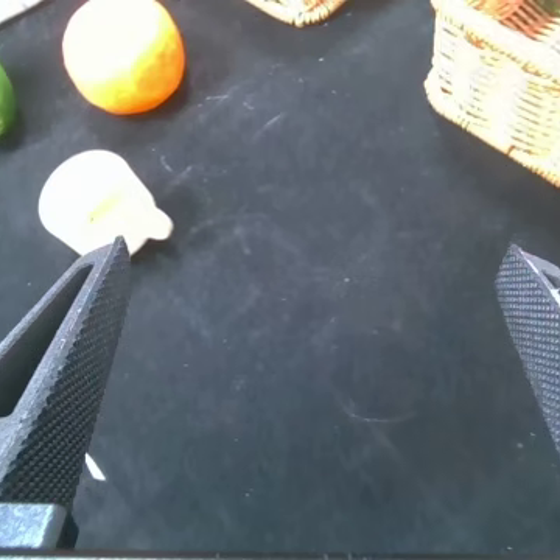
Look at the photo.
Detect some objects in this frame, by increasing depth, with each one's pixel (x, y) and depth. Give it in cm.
- white mushroom: [94, 198]; 26.9 cm
- orange fruit: [123, 56]; 29.8 cm

